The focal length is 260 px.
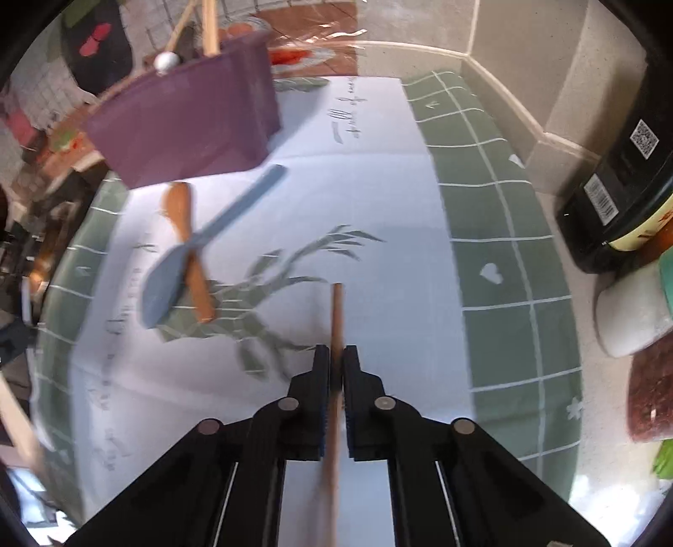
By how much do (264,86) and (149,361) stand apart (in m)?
0.218

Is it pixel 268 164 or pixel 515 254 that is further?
pixel 268 164

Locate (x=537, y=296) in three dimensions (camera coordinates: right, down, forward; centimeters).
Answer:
(12.7, 0.7, 12.6)

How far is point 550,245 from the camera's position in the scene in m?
0.134

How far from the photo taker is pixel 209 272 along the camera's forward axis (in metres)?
0.157

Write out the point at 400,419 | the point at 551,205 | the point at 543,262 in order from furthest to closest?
the point at 551,205
the point at 543,262
the point at 400,419

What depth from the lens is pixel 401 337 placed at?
0.133 m

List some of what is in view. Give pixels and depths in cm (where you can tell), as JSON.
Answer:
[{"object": "wooden chopstick", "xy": [337, 312], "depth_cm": 13.8}, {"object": "purple utensil holder", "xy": [189, 122], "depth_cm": 14.1}, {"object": "white container", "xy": [635, 312]}, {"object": "blue-grey spoon", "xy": [202, 240], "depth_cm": 16.5}]

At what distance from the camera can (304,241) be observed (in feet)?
0.527

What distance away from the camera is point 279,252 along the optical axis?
0.159m

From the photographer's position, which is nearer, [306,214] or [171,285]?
[171,285]

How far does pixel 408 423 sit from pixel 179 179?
0.254 meters

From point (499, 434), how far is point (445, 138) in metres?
0.227

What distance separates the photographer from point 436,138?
19.0 centimetres

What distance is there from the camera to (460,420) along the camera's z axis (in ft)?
0.219

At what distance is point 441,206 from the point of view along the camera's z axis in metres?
0.164

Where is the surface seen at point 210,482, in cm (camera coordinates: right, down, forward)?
(-3.2, 5.1, 4.7)

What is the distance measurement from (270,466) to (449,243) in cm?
15.3
